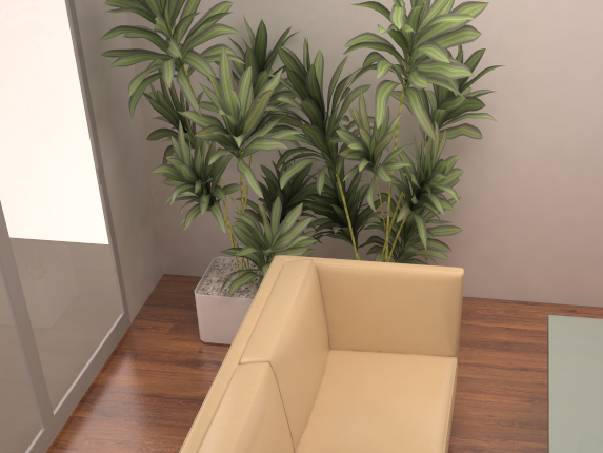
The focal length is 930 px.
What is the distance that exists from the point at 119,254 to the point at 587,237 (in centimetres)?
254

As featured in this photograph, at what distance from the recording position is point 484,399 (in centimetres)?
450

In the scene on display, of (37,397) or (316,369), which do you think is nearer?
(316,369)

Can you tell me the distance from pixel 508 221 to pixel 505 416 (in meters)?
1.20

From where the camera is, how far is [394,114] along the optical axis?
16.4ft

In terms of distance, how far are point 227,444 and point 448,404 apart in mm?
1192

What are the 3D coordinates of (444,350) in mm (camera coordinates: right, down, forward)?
(649, 557, 4163)

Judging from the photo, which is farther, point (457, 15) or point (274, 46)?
point (274, 46)

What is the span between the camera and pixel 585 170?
16.1 ft

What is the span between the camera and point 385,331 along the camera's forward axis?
4.19m

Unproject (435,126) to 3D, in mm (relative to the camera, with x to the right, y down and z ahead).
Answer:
(606, -442, 4298)

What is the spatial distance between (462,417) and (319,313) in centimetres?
94

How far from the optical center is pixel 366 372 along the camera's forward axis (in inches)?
160

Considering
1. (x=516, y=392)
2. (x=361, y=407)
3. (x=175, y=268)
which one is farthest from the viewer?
(x=175, y=268)

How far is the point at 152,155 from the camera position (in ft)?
17.7

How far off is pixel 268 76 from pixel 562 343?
2.09m

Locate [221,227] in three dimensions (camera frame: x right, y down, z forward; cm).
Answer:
(-39, 1, 455)

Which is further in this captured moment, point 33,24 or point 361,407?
point 33,24

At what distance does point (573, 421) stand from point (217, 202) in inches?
79.5

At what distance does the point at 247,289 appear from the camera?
16.4ft

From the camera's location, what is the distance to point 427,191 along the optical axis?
443 cm

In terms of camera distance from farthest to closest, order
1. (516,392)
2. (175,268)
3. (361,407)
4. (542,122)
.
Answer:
1. (175,268)
2. (542,122)
3. (516,392)
4. (361,407)

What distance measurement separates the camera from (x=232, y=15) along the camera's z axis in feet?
16.2
